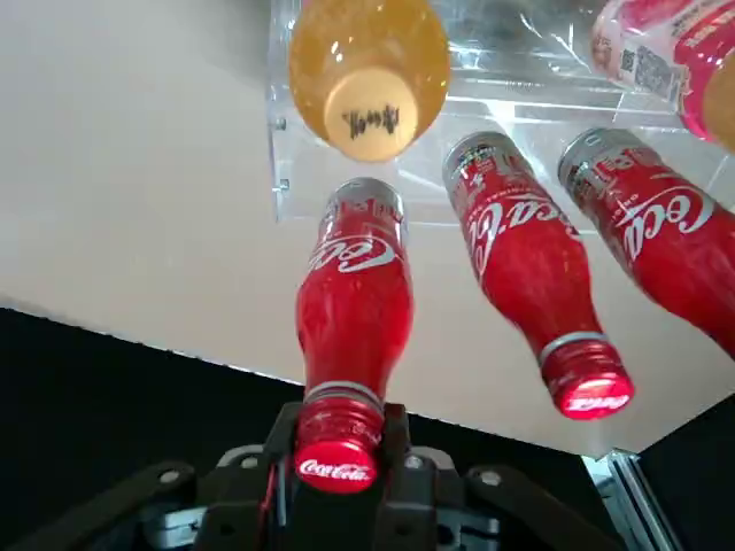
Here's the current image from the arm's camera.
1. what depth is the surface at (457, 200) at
I'd say 0.260 metres.
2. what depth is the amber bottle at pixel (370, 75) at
I'd say 0.127 metres.
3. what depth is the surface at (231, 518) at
I'd say 0.081 metres.
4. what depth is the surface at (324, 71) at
I'd say 0.154 metres.
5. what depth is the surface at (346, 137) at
I'd say 0.137 metres.
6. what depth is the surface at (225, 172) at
I'd say 0.462 metres.
